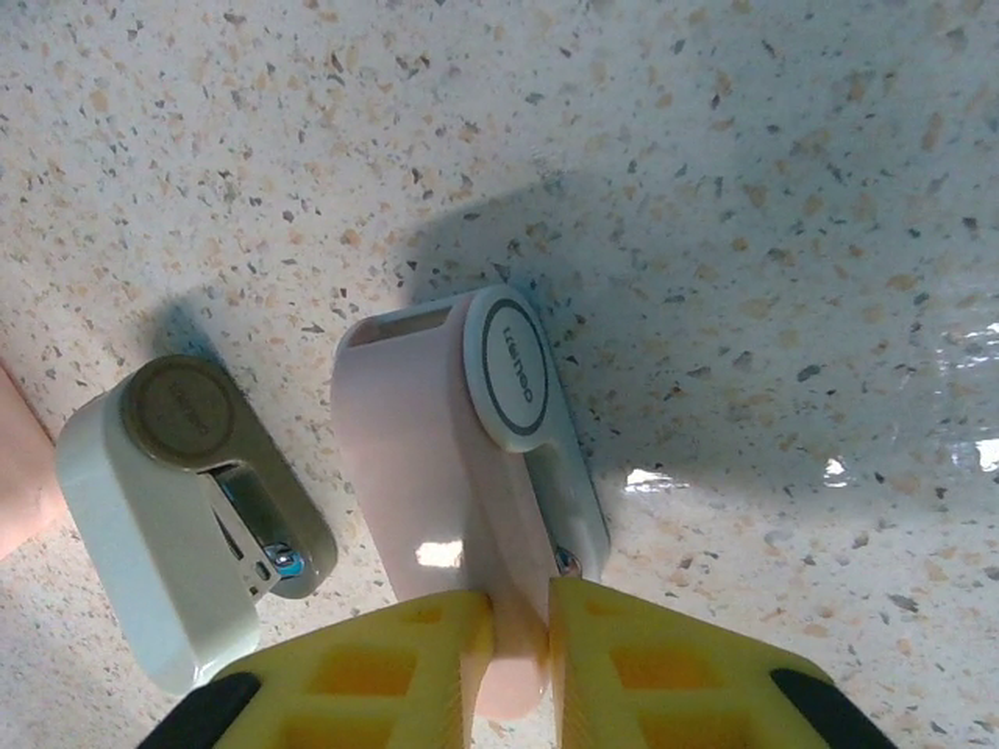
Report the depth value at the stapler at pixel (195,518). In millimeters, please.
Somewhere near 128 mm.
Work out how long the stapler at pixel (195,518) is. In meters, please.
It's 0.060 m long.
